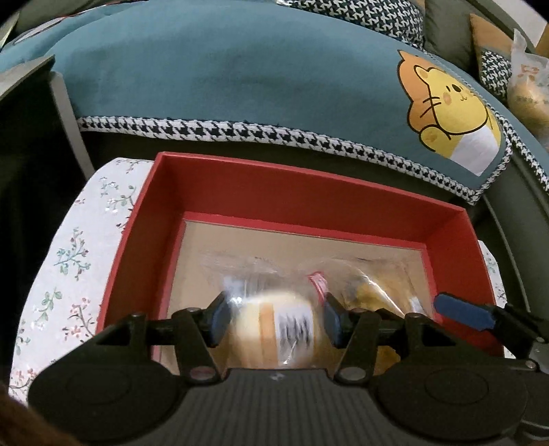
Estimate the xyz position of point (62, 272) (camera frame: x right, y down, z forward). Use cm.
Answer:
(-19.8, 3.2, 17.4)

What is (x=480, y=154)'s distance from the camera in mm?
297

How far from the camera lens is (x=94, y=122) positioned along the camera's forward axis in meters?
0.26

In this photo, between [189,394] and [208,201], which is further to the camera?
[208,201]

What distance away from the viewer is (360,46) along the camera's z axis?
9.07 inches

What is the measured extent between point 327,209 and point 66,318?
24.9cm

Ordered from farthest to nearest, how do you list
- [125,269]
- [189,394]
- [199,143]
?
[199,143]
[125,269]
[189,394]

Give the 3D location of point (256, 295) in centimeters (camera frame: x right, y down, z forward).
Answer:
(-1.2, 3.3, 14.6)

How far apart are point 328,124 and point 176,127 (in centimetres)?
18.2

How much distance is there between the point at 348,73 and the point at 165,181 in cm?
23.0

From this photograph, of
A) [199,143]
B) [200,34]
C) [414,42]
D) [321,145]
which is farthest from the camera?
[414,42]

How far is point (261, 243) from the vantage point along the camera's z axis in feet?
0.74

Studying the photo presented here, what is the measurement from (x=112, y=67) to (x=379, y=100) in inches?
12.99

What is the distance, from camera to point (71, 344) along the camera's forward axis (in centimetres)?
14.6

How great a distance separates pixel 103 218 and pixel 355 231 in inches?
9.88

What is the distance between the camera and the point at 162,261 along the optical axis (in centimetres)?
18.6

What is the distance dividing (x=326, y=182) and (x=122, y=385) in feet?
0.59

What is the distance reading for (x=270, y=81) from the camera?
0.808 ft

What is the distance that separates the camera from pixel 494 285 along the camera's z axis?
10.30 inches

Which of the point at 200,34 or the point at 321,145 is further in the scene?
the point at 321,145

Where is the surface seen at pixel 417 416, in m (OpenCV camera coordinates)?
(0.030, 0.039, 0.039)

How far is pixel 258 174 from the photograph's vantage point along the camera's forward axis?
18.6 centimetres

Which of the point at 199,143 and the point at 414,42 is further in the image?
the point at 414,42
